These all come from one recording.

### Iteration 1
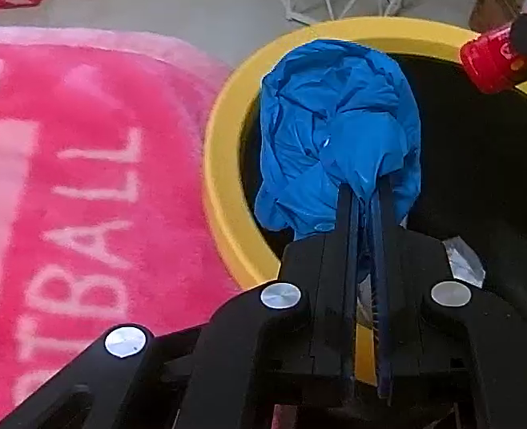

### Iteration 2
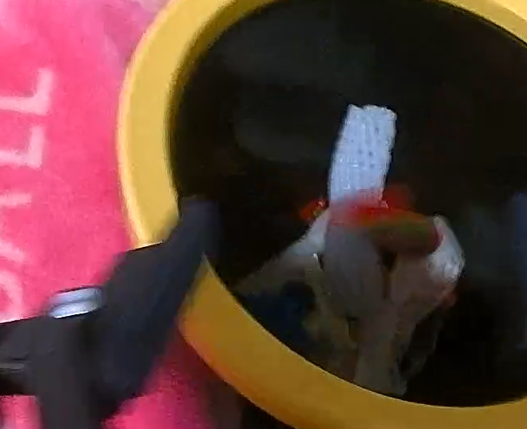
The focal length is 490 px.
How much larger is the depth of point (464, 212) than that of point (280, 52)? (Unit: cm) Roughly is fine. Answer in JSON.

{"value_cm": 8}

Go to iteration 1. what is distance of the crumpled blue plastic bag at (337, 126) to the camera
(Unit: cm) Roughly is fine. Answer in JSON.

{"value_cm": 13}

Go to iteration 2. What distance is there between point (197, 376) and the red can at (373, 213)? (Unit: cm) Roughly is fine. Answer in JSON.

{"value_cm": 19}

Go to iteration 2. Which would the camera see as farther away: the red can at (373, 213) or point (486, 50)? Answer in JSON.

{"value": "red can at (373, 213)"}

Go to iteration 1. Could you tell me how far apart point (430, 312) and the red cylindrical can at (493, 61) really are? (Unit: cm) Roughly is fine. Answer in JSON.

{"value_cm": 17}

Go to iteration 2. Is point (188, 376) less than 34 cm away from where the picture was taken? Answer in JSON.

{"value": true}

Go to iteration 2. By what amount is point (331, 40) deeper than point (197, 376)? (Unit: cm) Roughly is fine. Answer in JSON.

{"value_cm": 10}

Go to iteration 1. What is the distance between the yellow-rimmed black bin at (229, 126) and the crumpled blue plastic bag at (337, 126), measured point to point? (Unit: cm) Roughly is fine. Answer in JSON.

{"value_cm": 14}

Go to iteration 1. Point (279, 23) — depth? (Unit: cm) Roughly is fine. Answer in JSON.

{"value_cm": 120}

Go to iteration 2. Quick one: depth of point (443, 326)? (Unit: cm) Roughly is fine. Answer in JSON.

{"value_cm": 36}

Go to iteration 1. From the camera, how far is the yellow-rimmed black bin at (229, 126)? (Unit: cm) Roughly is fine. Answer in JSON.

{"value_cm": 26}

